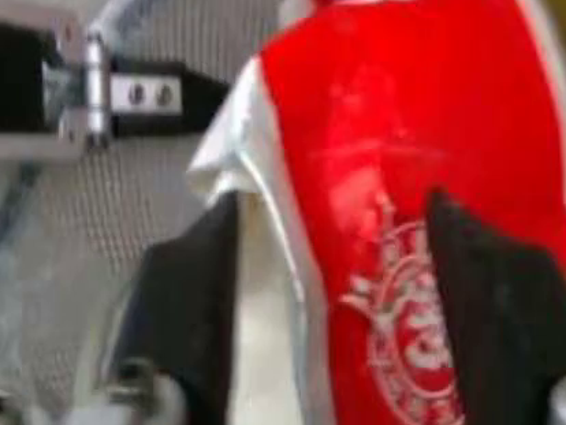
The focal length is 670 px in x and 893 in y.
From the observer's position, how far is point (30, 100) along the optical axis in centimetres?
20.9

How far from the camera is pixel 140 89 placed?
22.0cm

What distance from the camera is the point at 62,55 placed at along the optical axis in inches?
8.35

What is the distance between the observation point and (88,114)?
21.9 cm
